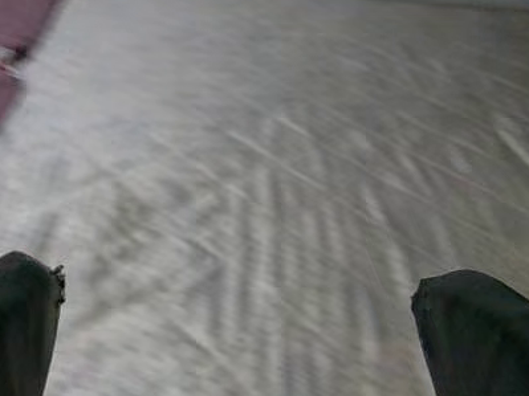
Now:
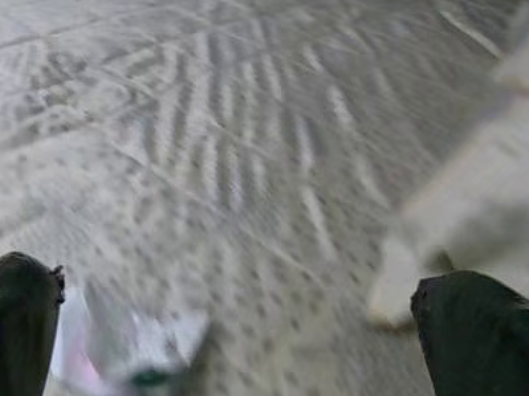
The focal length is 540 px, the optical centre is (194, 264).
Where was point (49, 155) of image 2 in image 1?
[120, 339]
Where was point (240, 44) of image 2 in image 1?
[301, 185]
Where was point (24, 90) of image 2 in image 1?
[95, 248]
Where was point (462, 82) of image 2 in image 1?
[523, 236]
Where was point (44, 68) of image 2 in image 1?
[113, 218]
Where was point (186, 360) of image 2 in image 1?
out of view
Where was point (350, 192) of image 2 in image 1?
[412, 393]
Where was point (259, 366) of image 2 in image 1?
out of view
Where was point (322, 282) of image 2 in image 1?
out of view
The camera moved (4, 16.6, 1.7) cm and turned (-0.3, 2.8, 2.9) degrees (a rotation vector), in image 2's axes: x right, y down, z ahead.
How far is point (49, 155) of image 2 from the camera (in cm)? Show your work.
Same point in image 1: (120, 339)
Lens distortion: small
Without the rotation = (120, 339) rotated by (0.3, -2.8, -2.9) degrees = (97, 341)
Shift in y = 341 - 155 = 186 px
Pixels from centre = 341 - 264 = 77 px
Depth = (focal length * move down - pixels from centre * move ahead) / shift = (540 * 16.6 - 77 * 1.7) / 186 = (8964 - 130.9) / 186 = 8833.1 / 186 = 47.5 cm
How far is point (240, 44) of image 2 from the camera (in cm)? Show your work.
Same point in image 1: (301, 185)
Lens distortion: small
Without the rotation = (301, 185) rotated by (0.3, -2.8, -2.9) degrees = (270, 178)
Shift in y = 178 - 44 = 134 px
Pixels from centre = 178 - 264 = -86 px
Depth = (focal length * move down - pixels from centre * move ahead) / shift = (540 * 16.6 - (-86) * 1.7) / 134 = (8964 - (-146.2)) / 134 = 9110.2 / 134 = 68.0 cm
